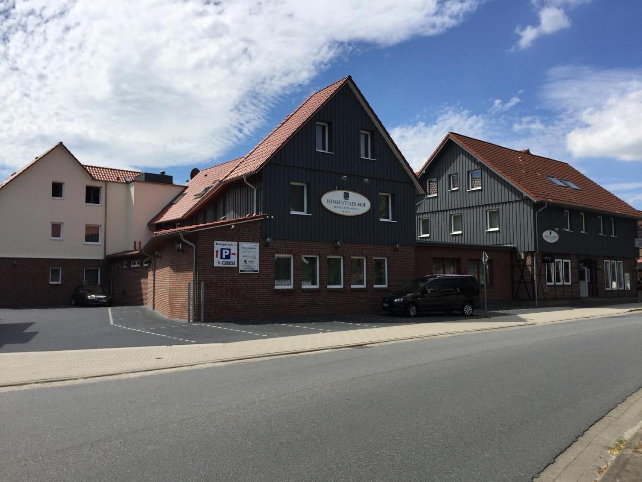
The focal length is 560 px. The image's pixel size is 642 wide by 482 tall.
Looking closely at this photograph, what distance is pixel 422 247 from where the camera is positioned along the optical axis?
2714 cm

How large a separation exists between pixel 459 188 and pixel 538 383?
1100 inches

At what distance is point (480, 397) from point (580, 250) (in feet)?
101

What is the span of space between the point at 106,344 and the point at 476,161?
2656cm

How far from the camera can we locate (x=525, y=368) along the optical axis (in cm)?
995

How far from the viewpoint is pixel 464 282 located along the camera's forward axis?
2372cm

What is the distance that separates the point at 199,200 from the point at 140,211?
30.1 ft

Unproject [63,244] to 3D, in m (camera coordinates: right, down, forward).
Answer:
(-15.28, 0.19, 33.47)

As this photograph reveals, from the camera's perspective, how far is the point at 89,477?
457 centimetres

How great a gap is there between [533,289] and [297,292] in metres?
16.0

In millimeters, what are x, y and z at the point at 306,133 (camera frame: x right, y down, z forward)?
(-588, -4423, 23141)

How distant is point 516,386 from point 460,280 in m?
15.6

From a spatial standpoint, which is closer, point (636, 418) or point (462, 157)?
point (636, 418)

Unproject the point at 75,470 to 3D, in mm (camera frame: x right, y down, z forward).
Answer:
(-2067, 1932, 4750)

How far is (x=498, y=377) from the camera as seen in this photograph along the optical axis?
357 inches

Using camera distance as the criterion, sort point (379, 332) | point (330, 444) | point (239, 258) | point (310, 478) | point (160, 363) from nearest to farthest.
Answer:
point (310, 478), point (330, 444), point (160, 363), point (379, 332), point (239, 258)

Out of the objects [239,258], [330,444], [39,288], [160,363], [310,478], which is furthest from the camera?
[39,288]

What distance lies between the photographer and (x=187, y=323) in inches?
738

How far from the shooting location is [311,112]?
23328mm

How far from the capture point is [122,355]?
1214cm

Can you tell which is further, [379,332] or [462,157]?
[462,157]

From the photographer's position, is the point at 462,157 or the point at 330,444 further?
the point at 462,157

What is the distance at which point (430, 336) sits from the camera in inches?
637
